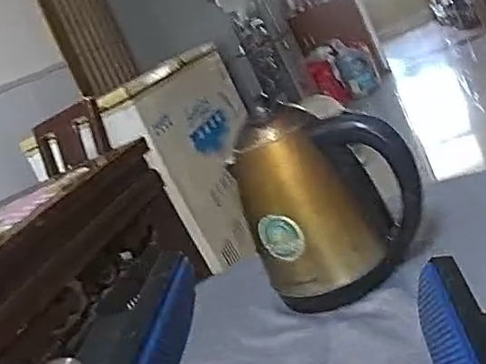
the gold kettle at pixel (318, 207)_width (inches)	7.4
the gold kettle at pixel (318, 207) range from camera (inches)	22.0
